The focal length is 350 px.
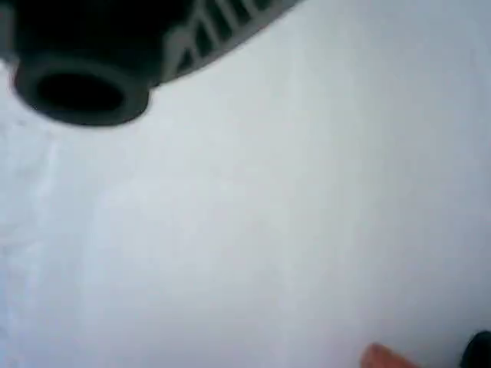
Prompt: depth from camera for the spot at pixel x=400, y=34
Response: 19.3 cm

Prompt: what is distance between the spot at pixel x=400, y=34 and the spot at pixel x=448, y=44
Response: 2.7 cm

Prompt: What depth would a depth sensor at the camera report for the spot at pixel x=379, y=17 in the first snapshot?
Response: 19.1 cm

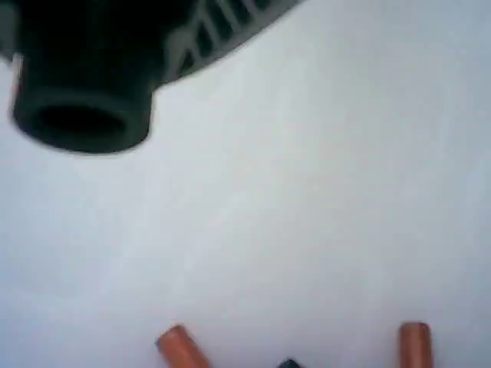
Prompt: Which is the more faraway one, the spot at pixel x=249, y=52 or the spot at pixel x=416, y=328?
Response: the spot at pixel x=416, y=328

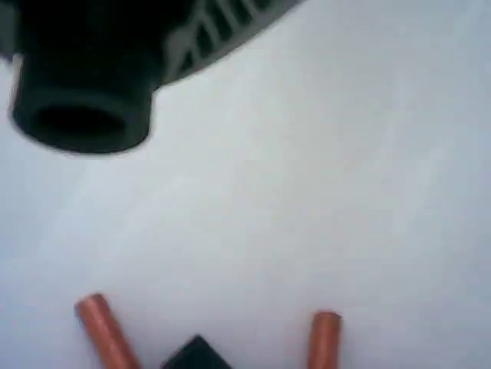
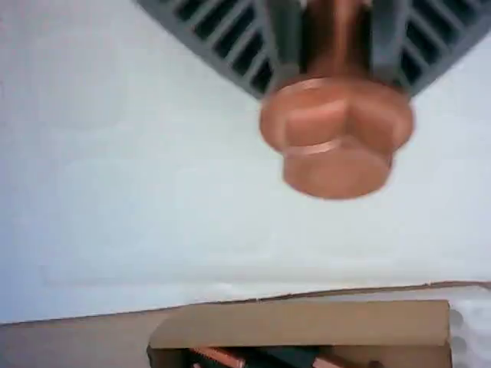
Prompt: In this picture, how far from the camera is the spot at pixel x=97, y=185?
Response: 28.2 cm

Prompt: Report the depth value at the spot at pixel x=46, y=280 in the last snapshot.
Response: 28.4 cm

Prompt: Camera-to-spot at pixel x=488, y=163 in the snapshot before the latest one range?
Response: 24.9 cm

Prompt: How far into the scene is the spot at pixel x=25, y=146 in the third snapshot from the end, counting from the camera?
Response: 23.0 cm

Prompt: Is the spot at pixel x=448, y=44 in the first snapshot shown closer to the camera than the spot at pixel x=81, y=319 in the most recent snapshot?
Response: yes

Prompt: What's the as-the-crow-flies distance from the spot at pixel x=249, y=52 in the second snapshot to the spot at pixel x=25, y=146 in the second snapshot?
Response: 15.8 cm

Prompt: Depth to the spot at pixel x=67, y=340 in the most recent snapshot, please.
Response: 28.1 cm

